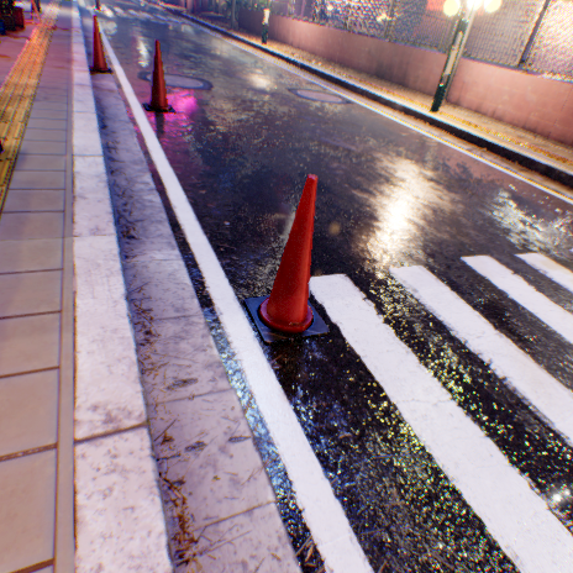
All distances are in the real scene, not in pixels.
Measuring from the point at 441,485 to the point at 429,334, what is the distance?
997 mm

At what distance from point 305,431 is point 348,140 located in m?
5.41

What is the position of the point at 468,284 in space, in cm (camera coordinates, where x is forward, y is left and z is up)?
(297, -139, 1)

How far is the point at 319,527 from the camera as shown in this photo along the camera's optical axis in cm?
138

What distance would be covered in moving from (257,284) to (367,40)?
43.0 ft

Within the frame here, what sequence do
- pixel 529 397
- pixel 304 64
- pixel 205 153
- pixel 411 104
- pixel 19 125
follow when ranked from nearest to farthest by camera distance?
pixel 529 397 < pixel 19 125 < pixel 205 153 < pixel 411 104 < pixel 304 64

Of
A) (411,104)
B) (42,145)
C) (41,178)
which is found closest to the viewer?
(41,178)

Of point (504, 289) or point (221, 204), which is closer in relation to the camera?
point (504, 289)

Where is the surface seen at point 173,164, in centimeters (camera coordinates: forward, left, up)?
(408, 115, 124)

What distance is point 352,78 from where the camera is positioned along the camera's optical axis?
1152 centimetres

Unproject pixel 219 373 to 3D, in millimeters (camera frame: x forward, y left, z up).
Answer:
(1876, 316, -413)

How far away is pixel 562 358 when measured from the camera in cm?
239

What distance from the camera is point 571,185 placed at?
5.73m

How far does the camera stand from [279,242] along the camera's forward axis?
10.0 ft

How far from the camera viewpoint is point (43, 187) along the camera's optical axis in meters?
2.75

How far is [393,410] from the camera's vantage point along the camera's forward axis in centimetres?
186

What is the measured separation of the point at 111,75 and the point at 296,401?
760 centimetres

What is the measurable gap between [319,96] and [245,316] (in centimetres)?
832

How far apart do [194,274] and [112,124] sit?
3.33 meters

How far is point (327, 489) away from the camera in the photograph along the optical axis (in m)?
1.50

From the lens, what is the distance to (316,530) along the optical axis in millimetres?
1370

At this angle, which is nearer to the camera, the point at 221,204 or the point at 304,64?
the point at 221,204
